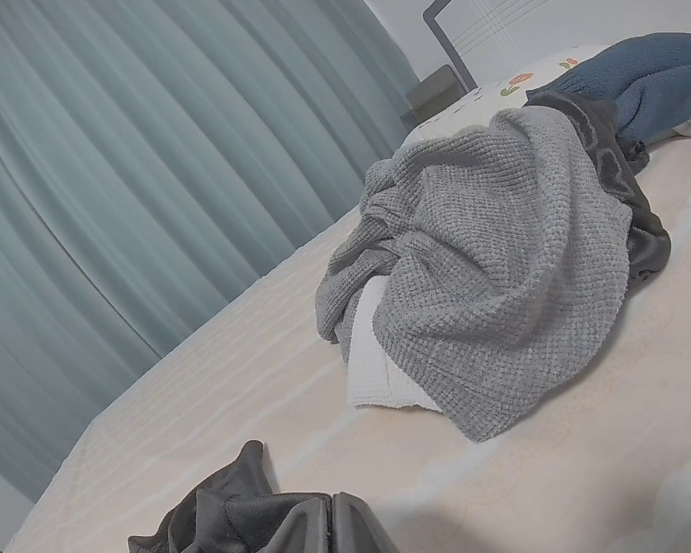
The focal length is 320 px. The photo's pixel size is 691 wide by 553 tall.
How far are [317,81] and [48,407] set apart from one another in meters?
2.113

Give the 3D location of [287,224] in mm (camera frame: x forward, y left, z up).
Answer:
(1313, 236, 218)

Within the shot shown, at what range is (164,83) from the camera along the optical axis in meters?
1.107

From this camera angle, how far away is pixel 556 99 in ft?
0.600

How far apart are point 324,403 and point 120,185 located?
1.391 meters

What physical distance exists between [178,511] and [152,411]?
17.69 inches

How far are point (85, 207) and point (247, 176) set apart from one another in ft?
2.384

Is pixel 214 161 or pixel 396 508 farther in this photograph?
pixel 214 161

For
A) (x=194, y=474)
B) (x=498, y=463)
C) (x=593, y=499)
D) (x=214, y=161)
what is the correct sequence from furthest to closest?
(x=214, y=161) > (x=194, y=474) > (x=498, y=463) > (x=593, y=499)

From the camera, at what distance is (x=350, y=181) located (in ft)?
4.432

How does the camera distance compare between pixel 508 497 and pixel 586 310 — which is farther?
pixel 586 310

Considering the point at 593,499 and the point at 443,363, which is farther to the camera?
the point at 443,363

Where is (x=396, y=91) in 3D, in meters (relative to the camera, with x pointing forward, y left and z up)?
(1.357, -0.234, 0.838)

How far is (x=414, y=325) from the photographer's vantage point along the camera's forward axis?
13.0cm

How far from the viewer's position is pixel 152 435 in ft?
1.260

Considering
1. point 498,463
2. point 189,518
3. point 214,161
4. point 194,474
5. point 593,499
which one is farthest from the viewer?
point 214,161

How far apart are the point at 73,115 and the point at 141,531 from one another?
159.6 cm

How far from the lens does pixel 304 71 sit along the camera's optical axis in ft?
4.087

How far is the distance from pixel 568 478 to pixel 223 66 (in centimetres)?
153.8

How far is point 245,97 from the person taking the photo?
3.944ft

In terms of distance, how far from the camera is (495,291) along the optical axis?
124mm

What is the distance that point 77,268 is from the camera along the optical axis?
1.140 m

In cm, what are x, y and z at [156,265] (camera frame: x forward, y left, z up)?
(121.6, 79.4, 7.0)
